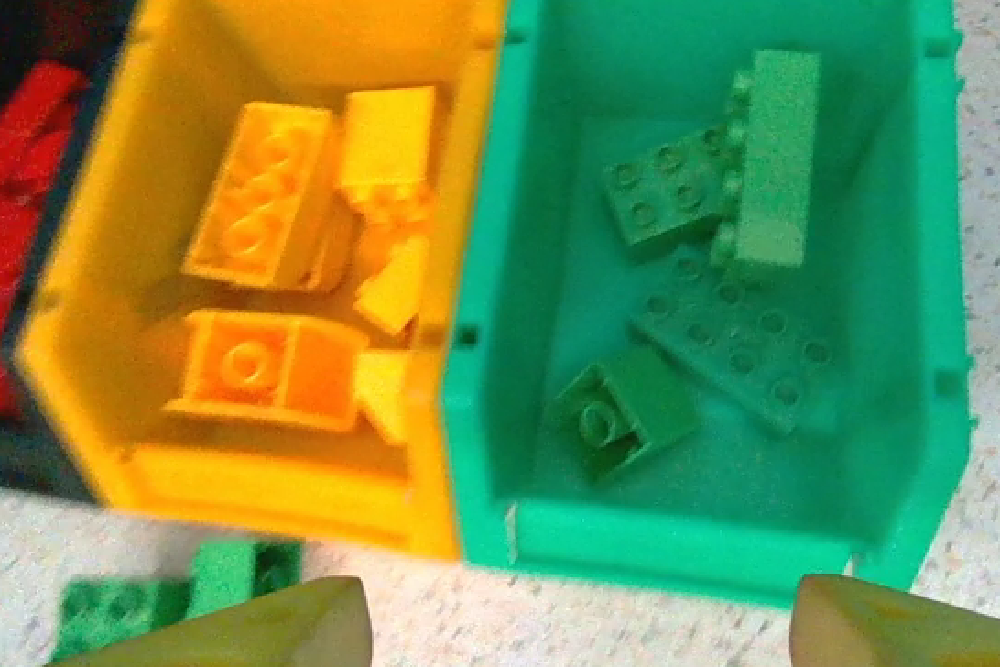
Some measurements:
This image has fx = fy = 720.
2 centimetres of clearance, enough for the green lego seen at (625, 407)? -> no
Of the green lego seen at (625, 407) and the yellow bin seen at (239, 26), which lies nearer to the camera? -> the green lego
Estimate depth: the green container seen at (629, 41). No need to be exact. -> 0.23 metres
